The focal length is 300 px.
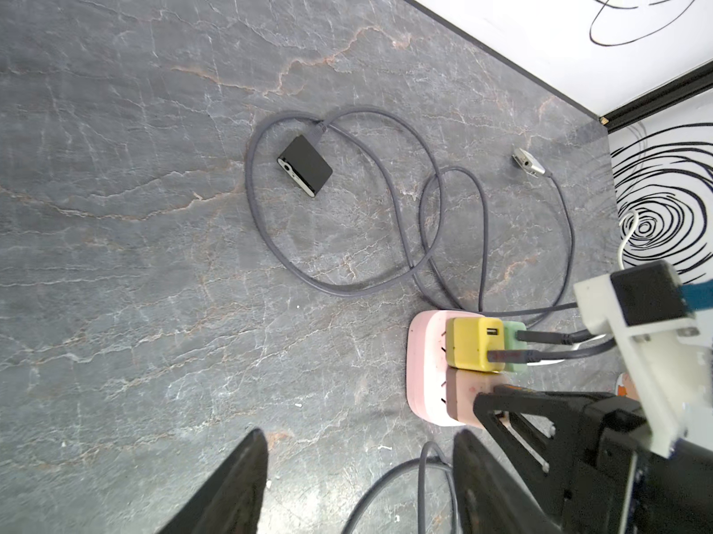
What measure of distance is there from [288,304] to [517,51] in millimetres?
510

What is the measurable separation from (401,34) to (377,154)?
151mm

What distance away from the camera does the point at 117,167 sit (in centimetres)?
20.1

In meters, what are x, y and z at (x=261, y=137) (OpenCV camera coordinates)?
(-0.078, -0.100, 0.250)

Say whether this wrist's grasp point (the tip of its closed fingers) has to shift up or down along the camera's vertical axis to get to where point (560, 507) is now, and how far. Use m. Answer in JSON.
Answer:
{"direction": "down", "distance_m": 0.074}

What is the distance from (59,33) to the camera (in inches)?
7.73

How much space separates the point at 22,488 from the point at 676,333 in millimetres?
356

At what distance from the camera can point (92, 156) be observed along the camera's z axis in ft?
0.641

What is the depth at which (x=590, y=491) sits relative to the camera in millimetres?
150

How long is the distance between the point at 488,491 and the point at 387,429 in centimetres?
21.9

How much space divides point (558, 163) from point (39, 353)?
0.622 meters

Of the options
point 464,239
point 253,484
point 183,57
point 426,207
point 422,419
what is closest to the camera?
point 253,484

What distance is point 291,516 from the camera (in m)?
0.222

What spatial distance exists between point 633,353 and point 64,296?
32.7 cm

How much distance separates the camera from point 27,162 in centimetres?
18.1

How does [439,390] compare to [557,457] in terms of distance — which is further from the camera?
[439,390]

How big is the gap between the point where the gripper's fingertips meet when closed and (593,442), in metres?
0.145

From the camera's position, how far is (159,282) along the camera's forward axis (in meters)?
0.203

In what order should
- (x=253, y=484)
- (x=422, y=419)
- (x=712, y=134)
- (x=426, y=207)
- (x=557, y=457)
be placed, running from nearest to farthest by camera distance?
(x=253, y=484) < (x=557, y=457) < (x=422, y=419) < (x=426, y=207) < (x=712, y=134)

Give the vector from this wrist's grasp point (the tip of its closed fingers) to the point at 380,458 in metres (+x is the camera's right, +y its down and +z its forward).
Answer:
(0.020, 0.107, 0.167)

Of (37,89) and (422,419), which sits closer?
(37,89)

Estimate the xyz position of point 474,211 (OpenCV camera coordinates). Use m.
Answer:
(0.146, -0.064, 0.366)

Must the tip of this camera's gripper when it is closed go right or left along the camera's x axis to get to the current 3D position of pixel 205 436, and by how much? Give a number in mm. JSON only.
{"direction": "left", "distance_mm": 104}

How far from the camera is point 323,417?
243 millimetres

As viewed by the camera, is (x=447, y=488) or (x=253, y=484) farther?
(x=447, y=488)

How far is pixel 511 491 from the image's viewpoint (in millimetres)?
66

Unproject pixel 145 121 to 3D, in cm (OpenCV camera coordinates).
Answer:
(-14.7, -9.5, 21.2)
